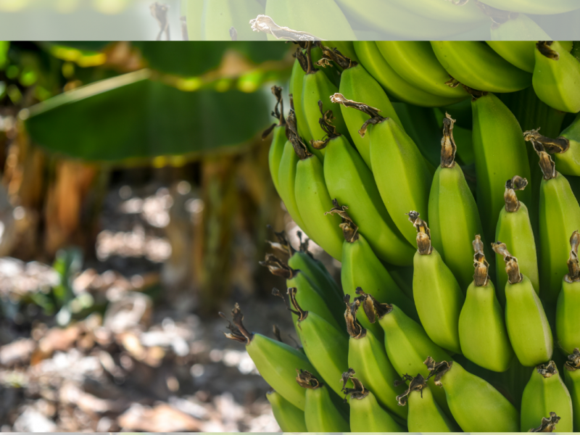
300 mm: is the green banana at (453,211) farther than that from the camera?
Yes.
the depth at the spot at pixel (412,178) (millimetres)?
Approximately 498 mm.
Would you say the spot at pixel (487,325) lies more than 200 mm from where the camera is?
Yes.
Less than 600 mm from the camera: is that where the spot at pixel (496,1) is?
Yes.
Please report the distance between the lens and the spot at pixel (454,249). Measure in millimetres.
Approximately 493 mm.
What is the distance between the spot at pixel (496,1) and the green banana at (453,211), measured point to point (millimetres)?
Approximately 145 mm.
